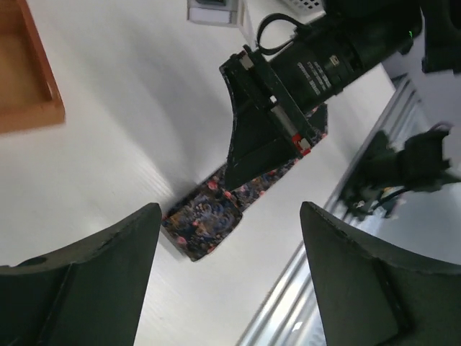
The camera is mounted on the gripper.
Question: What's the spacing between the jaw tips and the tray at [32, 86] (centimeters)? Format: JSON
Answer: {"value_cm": 23.5}

